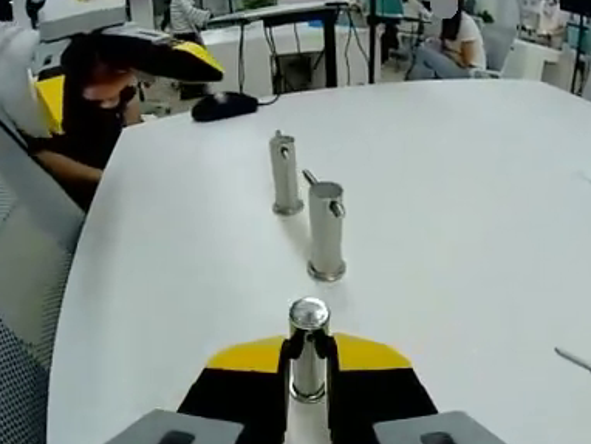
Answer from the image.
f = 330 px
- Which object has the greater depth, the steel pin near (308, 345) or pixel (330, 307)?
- Pixel (330, 307)
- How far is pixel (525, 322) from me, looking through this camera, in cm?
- 16.4 cm
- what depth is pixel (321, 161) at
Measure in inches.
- 13.9 in
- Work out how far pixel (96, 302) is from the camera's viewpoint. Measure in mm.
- 200 mm
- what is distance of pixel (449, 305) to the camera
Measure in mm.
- 186 mm
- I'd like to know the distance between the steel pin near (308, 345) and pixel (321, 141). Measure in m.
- 0.322 m
